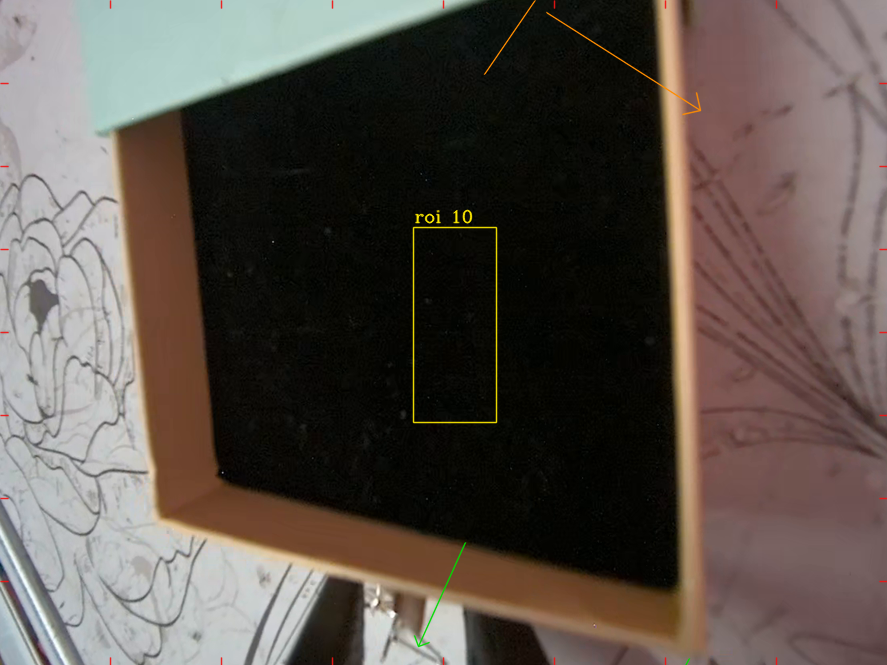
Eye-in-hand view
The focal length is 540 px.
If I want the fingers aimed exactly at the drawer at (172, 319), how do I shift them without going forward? The sideways and vertical offset from the gripper's axis to the drawer at (172, 319) is 1.8 inches to the left and 1.4 inches up.
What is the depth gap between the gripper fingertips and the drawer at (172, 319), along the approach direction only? Along the tool axis, the drawer at (172, 319) sits beyond the tool tip by 0.9 inches.
